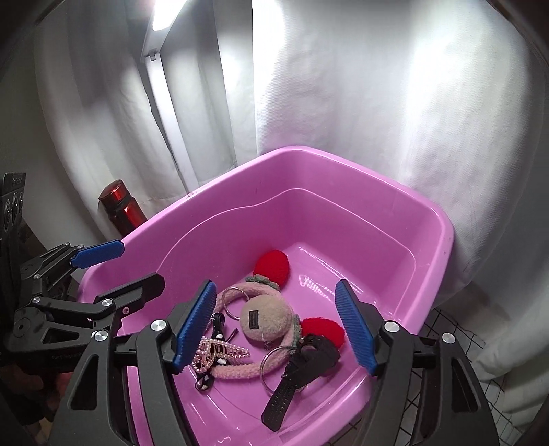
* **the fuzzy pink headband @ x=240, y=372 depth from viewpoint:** 23.8 centimeters
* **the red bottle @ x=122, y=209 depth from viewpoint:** 33.8 centimeters
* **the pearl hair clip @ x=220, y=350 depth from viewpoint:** 26.0 centimeters
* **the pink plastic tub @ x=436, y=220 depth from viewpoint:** 16.8 centimeters
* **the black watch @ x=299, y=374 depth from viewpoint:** 18.9 centimeters
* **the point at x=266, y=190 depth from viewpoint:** 30.3 centimeters
